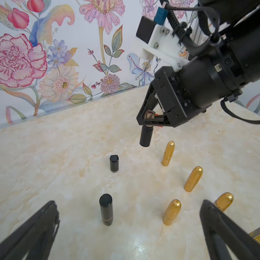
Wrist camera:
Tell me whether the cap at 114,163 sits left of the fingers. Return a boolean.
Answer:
true
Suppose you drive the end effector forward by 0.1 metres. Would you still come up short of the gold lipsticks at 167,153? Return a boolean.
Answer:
true
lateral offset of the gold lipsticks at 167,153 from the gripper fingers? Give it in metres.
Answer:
right by 0.089
